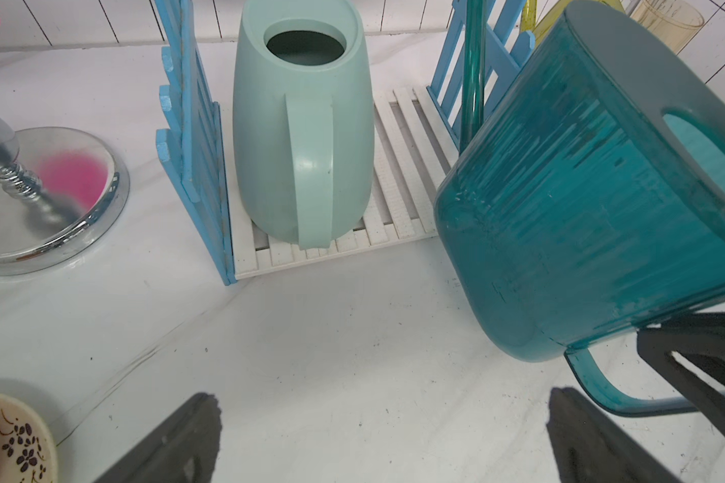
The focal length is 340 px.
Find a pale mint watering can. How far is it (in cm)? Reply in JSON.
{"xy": [302, 85], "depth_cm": 21.1}
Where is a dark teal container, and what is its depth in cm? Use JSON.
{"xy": [621, 210], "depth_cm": 17.4}
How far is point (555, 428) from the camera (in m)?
0.087
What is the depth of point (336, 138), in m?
0.236
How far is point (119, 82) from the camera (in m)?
0.412
